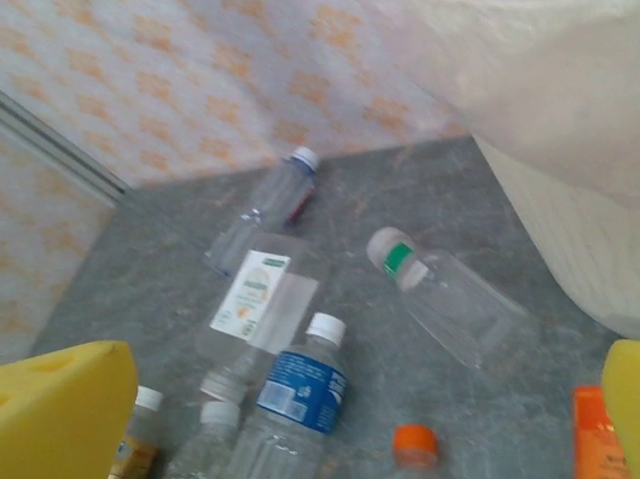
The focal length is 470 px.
Query: If a caption for this image read 'the orange-label bottle at (599, 460) is on the right, the white cap at (326, 327) is on the left', would the caption contain an error?
Result: No
Query: Always grabbing the rightmost remaining item in view, which of the orange-label bottle at (599, 460) or the white cap at (326, 327) gets picked second?
Result: The white cap
Query: If a function returns true when its first argument is nearer the camera, does `check(the white cap at (326, 327), the orange-label bottle at (599, 460))` return true?
Result: No
Query: If a grayscale depth render shows close things white and distant things black, which would be blacker, the white cap at (326, 327) or the orange-label bottle at (599, 460)?
Result: The white cap
